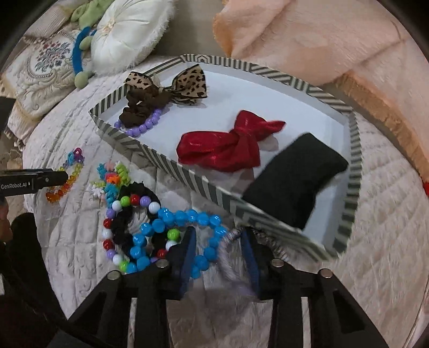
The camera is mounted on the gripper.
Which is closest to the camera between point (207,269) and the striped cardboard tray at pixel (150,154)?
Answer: point (207,269)
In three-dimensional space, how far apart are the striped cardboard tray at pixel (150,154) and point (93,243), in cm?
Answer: 10.0 cm
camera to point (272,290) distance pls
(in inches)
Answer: 2.4 in
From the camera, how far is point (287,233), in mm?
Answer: 95 mm
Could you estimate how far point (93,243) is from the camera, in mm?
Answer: 118 mm
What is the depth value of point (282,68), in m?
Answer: 0.256 m
